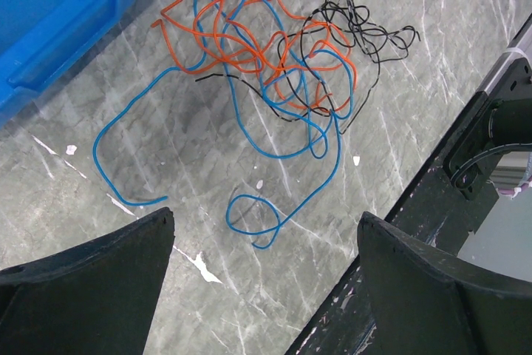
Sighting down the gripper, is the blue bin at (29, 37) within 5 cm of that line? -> No.
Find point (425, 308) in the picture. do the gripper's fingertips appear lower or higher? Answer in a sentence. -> In the picture, the gripper's fingertips appear higher than point (425, 308).
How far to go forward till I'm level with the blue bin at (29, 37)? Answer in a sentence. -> To be level with the blue bin at (29, 37), the gripper must still advance 7.3 cm.
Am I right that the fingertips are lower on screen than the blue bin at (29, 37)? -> Yes.
